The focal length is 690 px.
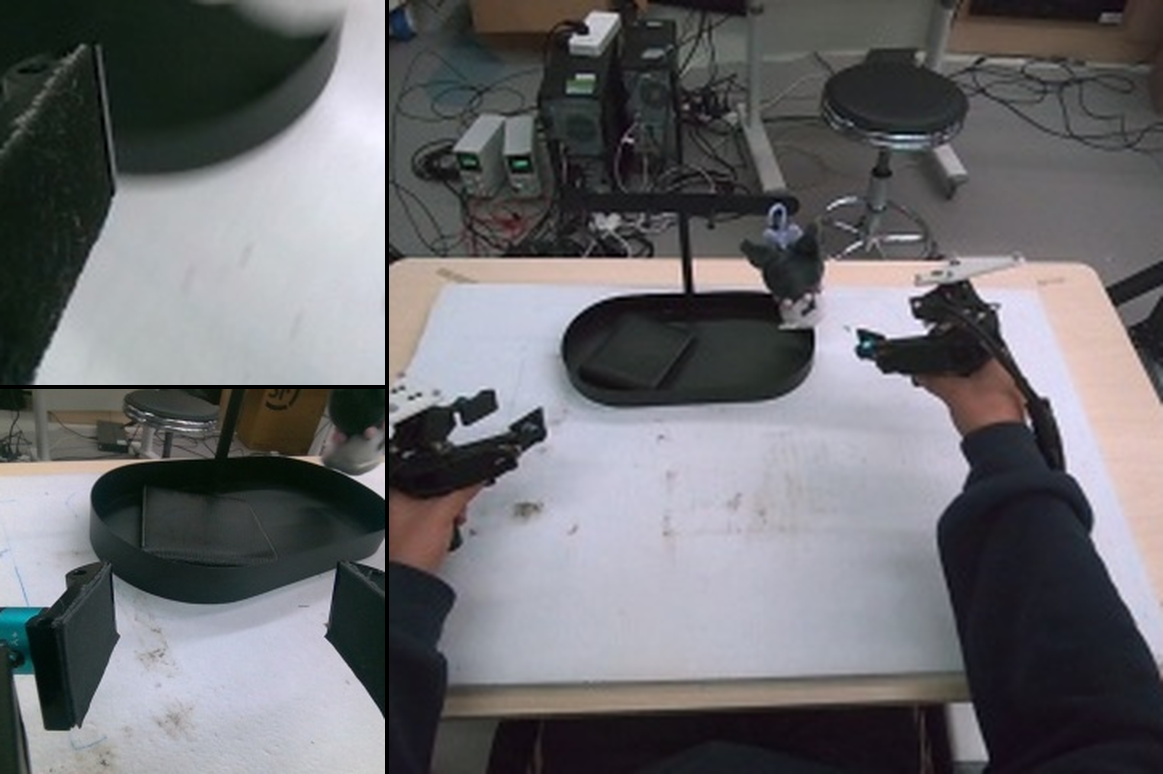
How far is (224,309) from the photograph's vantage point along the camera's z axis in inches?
8.73

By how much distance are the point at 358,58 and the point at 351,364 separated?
0.398 feet

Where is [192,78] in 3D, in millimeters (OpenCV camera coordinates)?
(1, -44, 267)

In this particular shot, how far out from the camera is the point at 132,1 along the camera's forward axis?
29.1 cm

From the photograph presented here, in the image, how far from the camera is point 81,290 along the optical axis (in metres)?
0.23

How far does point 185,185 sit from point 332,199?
51 mm

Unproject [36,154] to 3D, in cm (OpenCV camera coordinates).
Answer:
(-1.9, -0.5, 8.9)

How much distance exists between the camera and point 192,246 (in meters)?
0.23

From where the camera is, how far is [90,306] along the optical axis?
227 mm

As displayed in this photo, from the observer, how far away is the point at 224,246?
0.765 ft

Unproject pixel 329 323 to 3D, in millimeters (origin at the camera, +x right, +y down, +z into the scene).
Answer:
(43, 40, 216)

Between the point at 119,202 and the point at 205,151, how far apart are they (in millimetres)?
35

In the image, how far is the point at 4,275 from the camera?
0.08 metres

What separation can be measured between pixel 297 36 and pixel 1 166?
0.21m

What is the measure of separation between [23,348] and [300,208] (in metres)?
0.16

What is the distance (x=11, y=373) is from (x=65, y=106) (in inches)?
1.35

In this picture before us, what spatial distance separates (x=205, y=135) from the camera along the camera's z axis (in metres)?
0.23

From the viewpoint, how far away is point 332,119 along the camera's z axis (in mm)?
254
